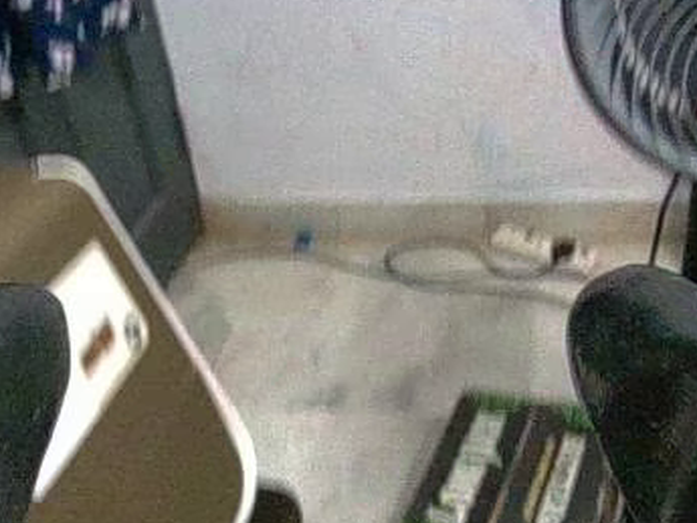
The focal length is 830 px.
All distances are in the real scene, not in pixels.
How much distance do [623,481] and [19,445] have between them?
67mm

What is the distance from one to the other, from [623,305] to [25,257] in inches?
10.61

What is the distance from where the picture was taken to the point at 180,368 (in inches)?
15.30

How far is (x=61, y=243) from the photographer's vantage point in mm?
333

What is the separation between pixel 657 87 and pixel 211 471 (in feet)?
1.198

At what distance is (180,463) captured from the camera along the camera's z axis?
1.233 ft

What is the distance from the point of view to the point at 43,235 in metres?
0.326

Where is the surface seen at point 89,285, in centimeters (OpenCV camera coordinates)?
(-11.0, 1.1, 34.1)

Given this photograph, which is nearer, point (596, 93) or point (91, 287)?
point (91, 287)

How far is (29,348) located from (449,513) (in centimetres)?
81.9

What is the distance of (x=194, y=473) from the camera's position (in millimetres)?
386

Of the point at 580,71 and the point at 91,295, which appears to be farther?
the point at 580,71

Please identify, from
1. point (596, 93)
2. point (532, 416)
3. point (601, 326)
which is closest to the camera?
point (601, 326)

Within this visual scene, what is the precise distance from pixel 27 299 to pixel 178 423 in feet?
0.994

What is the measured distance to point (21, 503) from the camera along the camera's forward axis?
0.286ft

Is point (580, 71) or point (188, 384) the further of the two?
point (580, 71)

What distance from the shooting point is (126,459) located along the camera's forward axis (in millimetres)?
340

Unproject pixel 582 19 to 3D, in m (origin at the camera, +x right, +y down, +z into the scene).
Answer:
(0.145, -0.151, 0.530)

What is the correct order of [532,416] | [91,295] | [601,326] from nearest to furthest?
[601,326], [91,295], [532,416]

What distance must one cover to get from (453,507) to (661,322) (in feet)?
2.668

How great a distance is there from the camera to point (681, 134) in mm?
543

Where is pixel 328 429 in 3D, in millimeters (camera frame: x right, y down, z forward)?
(-30, 236, 1148)

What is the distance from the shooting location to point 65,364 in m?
0.101
